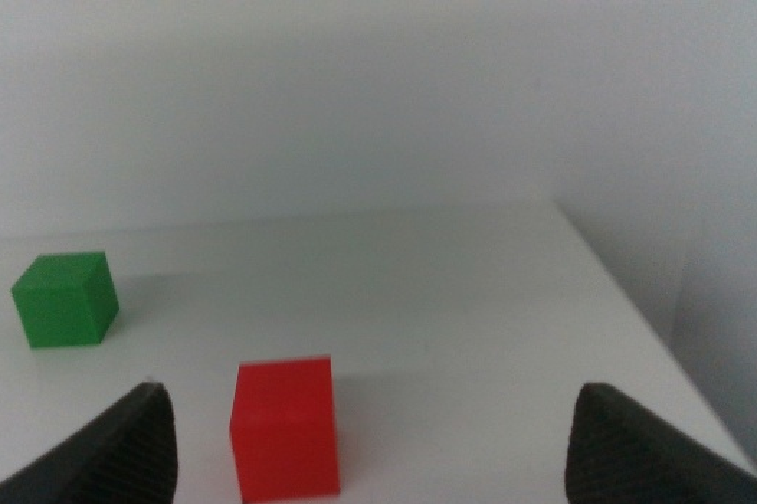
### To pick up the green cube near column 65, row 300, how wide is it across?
0.070 m.

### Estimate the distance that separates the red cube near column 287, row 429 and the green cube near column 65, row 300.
0.225 m.

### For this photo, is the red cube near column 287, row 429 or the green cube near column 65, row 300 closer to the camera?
The red cube.

